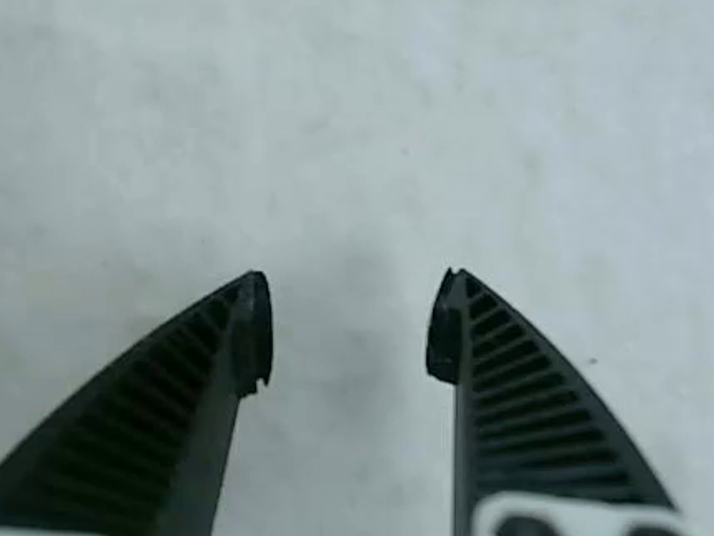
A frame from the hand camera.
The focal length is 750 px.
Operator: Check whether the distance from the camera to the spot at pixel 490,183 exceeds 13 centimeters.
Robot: yes
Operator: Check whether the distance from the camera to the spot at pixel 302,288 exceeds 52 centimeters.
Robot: no
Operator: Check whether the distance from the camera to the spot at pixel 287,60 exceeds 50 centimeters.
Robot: no
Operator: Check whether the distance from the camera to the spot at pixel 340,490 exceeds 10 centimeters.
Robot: yes
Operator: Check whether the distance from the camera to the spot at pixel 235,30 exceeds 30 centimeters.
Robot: no
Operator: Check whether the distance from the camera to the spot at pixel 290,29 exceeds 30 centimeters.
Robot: no
